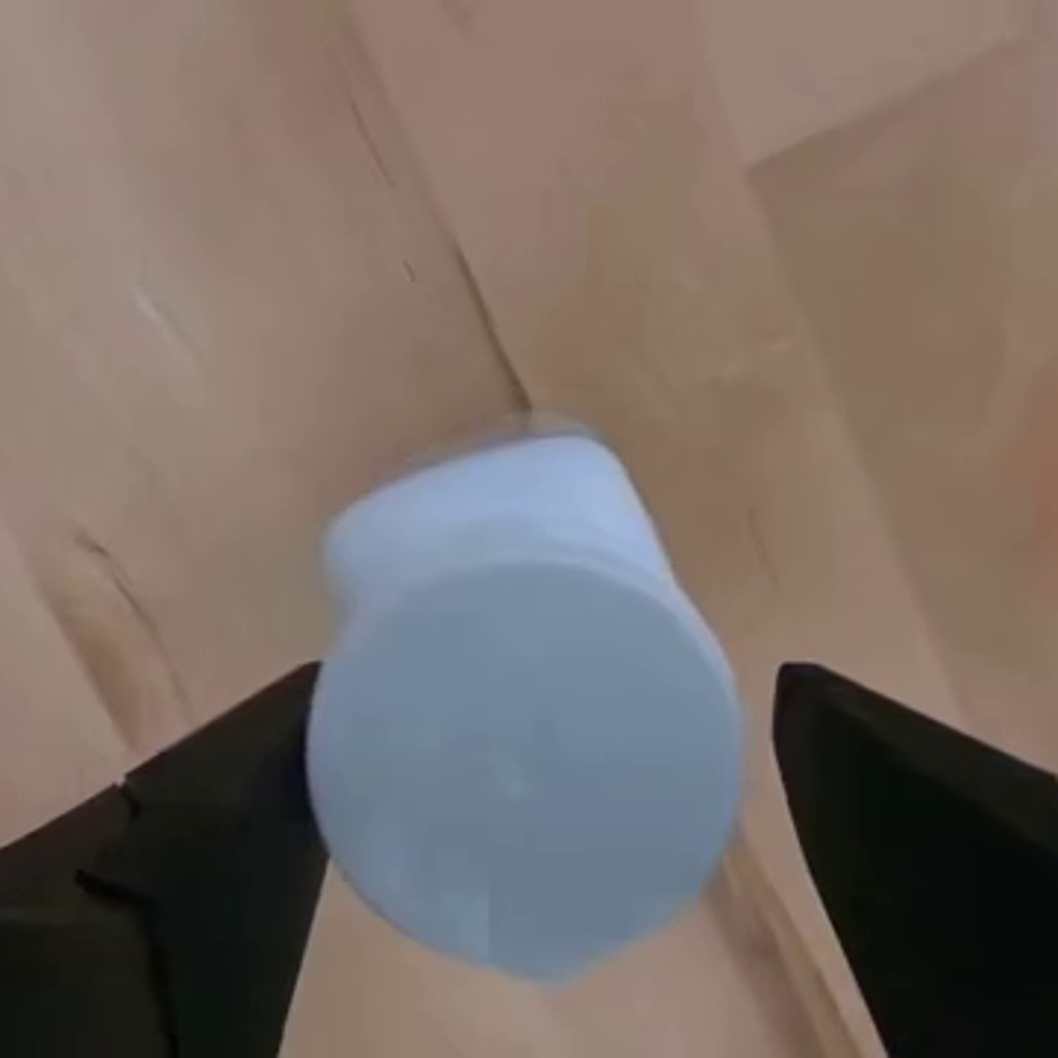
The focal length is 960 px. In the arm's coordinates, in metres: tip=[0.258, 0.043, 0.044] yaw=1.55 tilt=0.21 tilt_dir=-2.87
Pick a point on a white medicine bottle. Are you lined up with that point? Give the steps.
White medicine bottle: at (524, 771)
Going straight down, the gripper lands at: (572, 695)
Gap right in the image: about -0.005 m
Gap up in the image: about 0.003 m
Image right, in the arm's axes = (cos(yaw), sin(yaw)) = (cos(1.55), sin(1.55)) = (0.021, 1.000)
Image up, in the arm's axes = (-sin(yaw), cos(yaw)) = (-1.000, 0.021)
Move = gap right * image right + gap up * image up = -0.005 * (0.021, 1.000) + 0.003 * (-1.000, 0.021) = (-0.003, -0.005) m
Target = tip + move = (0.258, 0.043) + (-0.003, -0.005) = (0.255, 0.038) m
Length of the move = sqrt((-0.003)^2 + (-0.005)^2) = 0.006 m
Lined up (within 0.02 m)? 0.006 < 0.02, so yes
